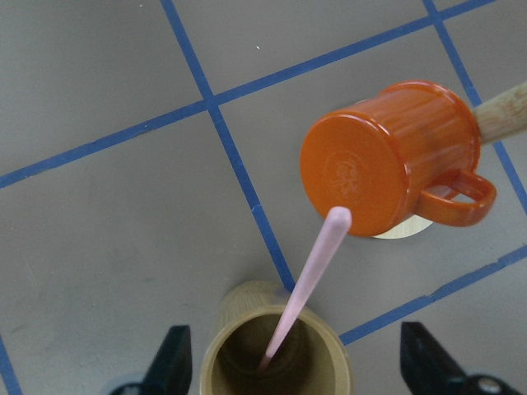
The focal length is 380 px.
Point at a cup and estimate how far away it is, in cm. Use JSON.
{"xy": [392, 156], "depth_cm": 17.0}
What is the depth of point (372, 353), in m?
0.331
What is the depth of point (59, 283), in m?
0.315
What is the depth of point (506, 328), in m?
0.343
